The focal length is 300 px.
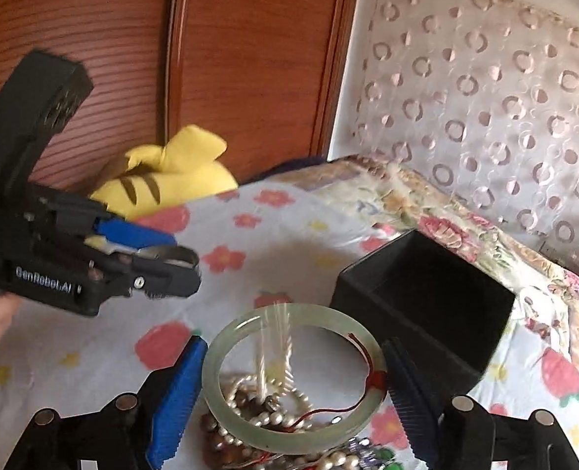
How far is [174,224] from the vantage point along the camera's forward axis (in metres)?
0.358

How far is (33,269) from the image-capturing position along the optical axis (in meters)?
0.088

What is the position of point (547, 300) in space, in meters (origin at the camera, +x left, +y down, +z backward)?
(-0.888, 0.200, -0.749)

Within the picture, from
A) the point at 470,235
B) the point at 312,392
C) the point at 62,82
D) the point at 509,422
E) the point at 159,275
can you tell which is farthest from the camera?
the point at 470,235

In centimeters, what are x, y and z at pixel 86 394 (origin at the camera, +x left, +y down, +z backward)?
(15.1, 11.2, -16.3)

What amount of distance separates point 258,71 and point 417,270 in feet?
2.926

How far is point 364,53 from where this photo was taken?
190.2cm

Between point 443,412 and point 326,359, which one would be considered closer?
point 443,412

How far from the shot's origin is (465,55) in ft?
4.738

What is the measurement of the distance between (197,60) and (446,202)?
1126mm

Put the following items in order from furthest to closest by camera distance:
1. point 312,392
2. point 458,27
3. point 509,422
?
point 458,27 > point 312,392 > point 509,422

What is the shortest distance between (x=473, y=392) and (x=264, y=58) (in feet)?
3.450

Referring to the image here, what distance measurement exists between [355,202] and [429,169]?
3.998 feet

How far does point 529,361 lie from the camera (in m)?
0.228

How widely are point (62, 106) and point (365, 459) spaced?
25.2 cm

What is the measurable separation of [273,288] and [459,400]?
0.756 feet

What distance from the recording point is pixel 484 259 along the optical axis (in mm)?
903

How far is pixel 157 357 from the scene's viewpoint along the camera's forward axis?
0.205 meters

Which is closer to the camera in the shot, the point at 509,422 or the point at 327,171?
the point at 509,422

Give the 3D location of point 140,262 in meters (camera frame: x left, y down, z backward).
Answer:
(0.075, 0.013, -0.139)

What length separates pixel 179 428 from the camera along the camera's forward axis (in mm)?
76

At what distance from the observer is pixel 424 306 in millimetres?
287
